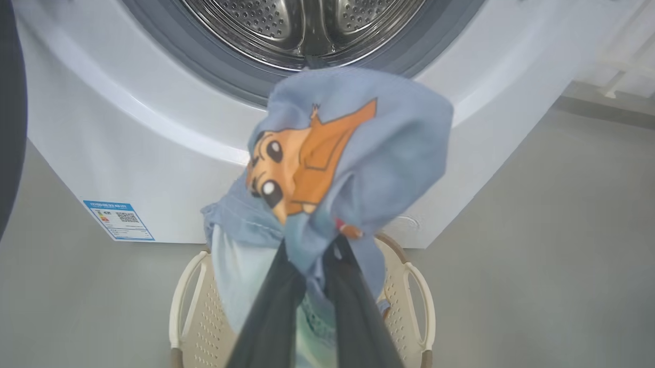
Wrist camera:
Query: Distance from the spot at [606, 254] to the spot at [600, 111] (millimetres)?
Result: 800mm
Query: Give me the range from the camera to the spot at [530, 268]. Use millimetres.
Result: 570mm
Query: Could you estimate how far the spot at [600, 111] is from the camera (millimetres)?
Result: 1070mm
Query: checking depth order, the spot at [410, 297] or the spot at [60, 200] nearer the camera?
Result: The spot at [410, 297]
Query: In this picture, how far from the camera is the spot at [606, 254] (millimetres)?
Result: 629mm
Query: I need to know: is the spot at [44, 308] nearer the camera than the spot at [480, 238] is? (yes/no)
Result: Yes
